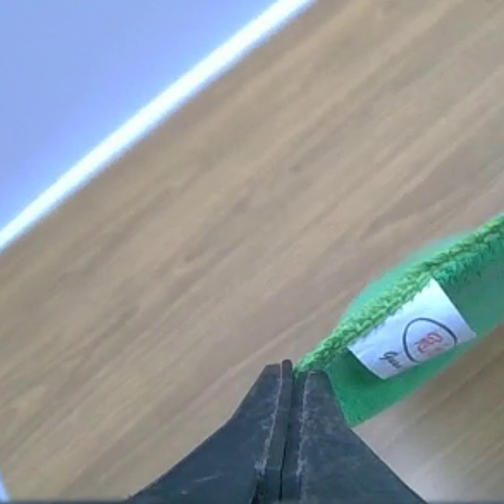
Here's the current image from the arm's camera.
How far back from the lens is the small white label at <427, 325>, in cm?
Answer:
15.6 cm
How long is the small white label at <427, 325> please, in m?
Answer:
0.025 m
